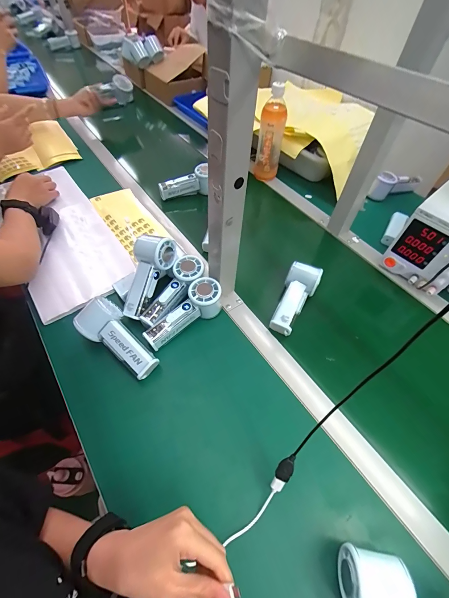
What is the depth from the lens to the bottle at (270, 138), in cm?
71.1
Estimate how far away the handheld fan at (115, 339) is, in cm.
44.6
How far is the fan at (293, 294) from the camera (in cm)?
52.4
